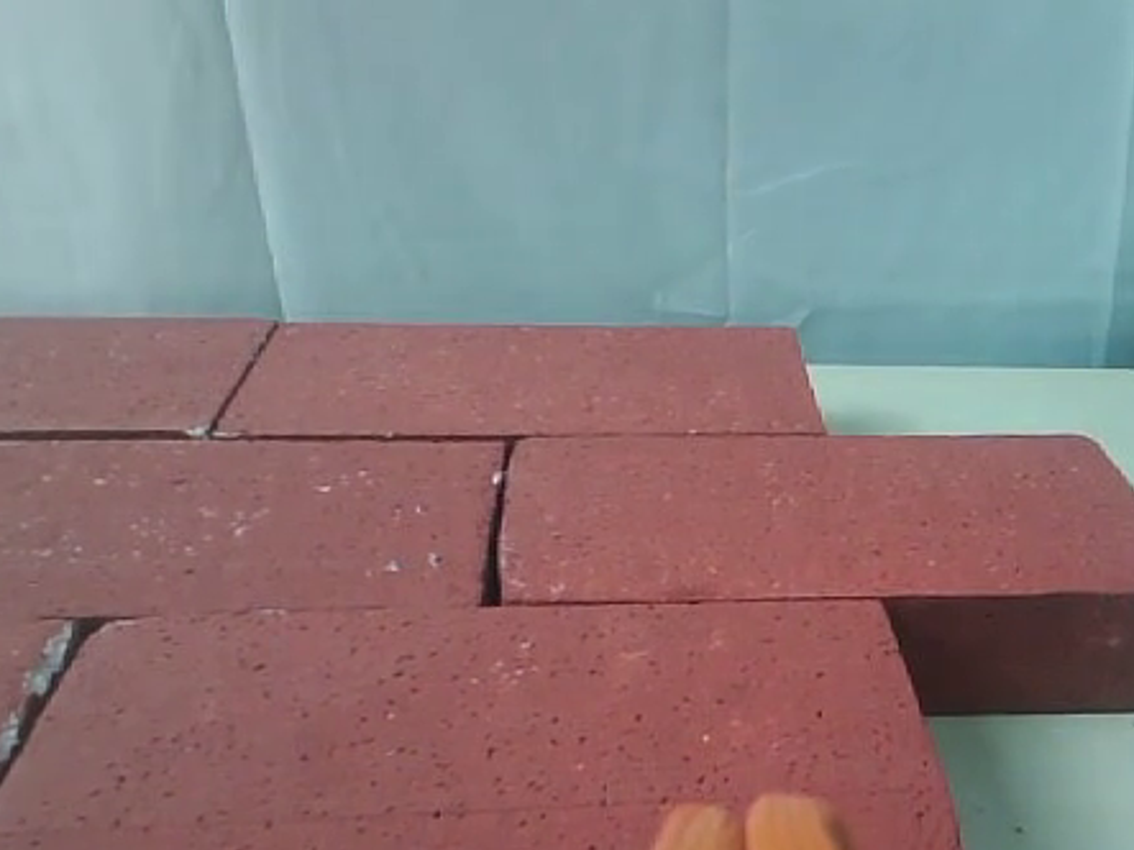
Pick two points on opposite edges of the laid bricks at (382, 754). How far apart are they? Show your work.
Real size ~ 23.7 cm
Opposite edges: (12, 771), (925, 731)
Size in pixels = sqrt((925 - 12)**2 + (771 - 731)**2) = 914 px
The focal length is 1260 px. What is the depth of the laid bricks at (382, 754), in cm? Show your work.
Distance = focal length * real size / size in pixels = 1260 * 23.7 / 914 = 32.7 cm
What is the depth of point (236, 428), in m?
0.488
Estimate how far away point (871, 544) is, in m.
0.437
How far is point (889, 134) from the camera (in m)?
0.663
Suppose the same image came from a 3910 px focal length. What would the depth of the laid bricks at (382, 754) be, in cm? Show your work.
Distance = focal length * real size / size in pixels = 3910 * 23.7 / 914 = 101.4 cm
